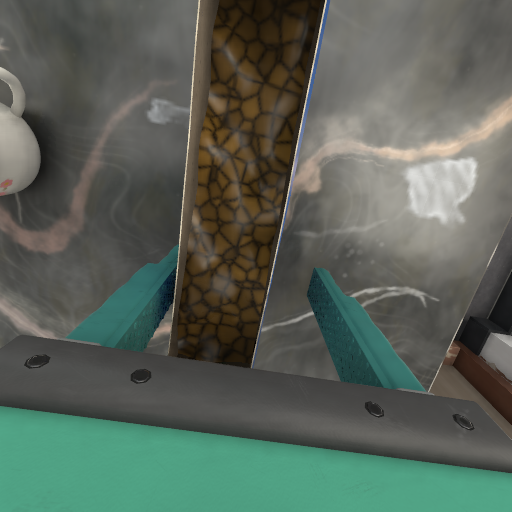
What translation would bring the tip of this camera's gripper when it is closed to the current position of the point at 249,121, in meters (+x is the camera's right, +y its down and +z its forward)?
(0.000, -0.088, -0.051)

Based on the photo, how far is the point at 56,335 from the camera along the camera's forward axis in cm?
26.3

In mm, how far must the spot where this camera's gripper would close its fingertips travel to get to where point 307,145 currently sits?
105

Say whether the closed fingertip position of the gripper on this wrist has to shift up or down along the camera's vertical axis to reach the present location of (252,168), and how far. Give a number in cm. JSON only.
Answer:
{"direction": "up", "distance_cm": 6.2}

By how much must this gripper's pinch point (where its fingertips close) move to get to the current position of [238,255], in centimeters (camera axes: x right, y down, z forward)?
(-0.7, -1.2, -3.7)

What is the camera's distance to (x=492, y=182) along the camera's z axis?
0.222 meters

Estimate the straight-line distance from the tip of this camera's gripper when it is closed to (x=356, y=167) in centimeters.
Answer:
11.6

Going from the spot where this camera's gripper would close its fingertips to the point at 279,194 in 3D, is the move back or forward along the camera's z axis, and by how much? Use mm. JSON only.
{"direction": "back", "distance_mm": 44}

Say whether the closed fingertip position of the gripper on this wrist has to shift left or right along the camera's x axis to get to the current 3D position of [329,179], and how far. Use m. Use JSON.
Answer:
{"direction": "right", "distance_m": 0.062}

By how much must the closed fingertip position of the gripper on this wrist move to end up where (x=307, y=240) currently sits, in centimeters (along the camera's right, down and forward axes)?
(4.8, -2.5, 2.8)

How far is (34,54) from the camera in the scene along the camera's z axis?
192 mm

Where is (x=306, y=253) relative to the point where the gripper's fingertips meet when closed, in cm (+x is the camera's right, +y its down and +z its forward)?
(4.7, -1.4, 3.1)

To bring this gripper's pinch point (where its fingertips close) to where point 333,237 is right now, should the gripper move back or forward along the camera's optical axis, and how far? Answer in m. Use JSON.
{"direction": "forward", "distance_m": 0.027}

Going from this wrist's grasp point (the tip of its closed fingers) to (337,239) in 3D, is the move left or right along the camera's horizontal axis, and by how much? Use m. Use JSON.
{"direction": "right", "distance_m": 0.073}

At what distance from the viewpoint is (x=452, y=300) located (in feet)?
0.835

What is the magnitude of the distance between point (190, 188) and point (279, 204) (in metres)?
0.052

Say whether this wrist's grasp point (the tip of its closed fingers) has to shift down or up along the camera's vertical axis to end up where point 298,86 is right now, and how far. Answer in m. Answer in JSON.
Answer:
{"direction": "up", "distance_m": 0.103}

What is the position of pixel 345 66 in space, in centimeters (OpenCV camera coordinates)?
(6.3, -13.4, 19.6)

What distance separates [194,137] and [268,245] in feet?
0.243

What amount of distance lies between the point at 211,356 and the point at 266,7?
204 millimetres
